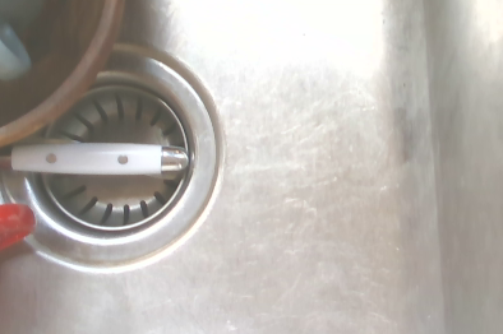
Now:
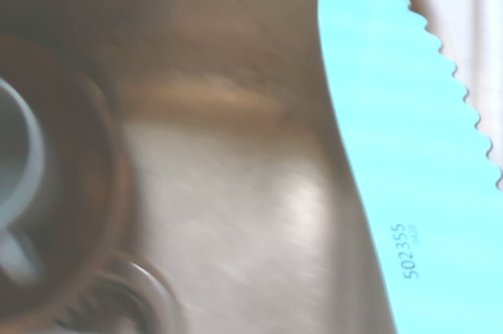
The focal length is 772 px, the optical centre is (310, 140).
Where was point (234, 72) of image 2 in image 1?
out of view
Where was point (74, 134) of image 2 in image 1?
out of view
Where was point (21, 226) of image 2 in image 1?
out of view
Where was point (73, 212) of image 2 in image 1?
out of view
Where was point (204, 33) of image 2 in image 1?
out of view
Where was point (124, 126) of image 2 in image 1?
out of view
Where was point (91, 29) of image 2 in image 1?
out of view
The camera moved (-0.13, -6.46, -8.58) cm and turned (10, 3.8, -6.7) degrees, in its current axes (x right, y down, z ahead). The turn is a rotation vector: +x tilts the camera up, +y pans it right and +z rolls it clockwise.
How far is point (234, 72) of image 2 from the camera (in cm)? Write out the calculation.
In image 1: out of view, so can't triangulate
Estimated depth ~ 52.2 cm
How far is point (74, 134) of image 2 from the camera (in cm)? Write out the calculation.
In image 1: out of view, so can't triangulate
Estimated depth ~ 48.1 cm
